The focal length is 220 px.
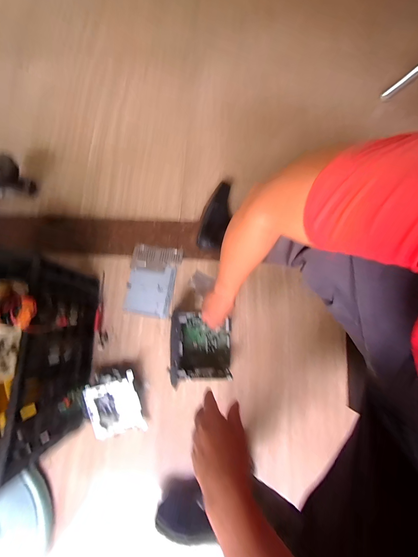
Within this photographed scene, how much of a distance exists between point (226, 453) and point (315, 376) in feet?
1.633

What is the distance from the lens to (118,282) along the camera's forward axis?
782 mm

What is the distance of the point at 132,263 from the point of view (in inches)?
30.54

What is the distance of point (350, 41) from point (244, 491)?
1868 millimetres

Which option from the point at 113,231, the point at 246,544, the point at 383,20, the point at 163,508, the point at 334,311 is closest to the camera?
the point at 246,544

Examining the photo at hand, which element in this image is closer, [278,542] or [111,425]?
[278,542]

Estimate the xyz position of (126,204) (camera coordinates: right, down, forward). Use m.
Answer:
(-0.304, -0.274, 0.807)

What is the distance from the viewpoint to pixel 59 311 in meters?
0.597

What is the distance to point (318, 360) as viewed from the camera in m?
0.684

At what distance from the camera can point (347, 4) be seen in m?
1.082

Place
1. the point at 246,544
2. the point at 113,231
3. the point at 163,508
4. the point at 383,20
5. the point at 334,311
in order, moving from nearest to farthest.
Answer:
the point at 246,544
the point at 334,311
the point at 163,508
the point at 113,231
the point at 383,20

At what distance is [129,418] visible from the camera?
2.092 feet

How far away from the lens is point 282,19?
1153 mm

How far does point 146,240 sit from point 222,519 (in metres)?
0.715

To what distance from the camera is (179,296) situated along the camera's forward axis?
0.729 meters

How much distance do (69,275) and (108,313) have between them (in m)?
0.172

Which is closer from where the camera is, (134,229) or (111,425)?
(111,425)

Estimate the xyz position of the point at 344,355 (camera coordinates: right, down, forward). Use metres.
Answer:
(0.423, 0.239, 0.687)

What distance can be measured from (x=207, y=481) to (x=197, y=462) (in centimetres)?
3.6

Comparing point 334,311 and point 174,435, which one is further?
point 174,435

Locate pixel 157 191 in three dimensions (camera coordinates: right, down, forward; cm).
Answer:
(-19.1, -32.2, 80.7)

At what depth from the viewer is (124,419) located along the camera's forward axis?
64.2cm

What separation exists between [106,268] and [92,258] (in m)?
0.059
